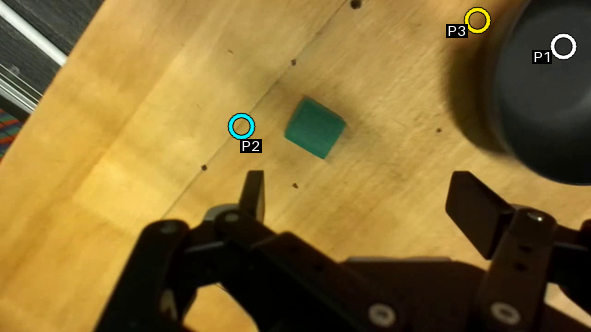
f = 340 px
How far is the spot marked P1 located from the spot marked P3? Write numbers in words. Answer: Eight centimetres.
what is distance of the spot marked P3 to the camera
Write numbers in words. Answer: Thirty centimetres.
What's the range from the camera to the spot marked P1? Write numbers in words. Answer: Thirty centimetres.
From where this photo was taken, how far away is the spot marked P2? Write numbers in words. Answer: Thirty-two centimetres.
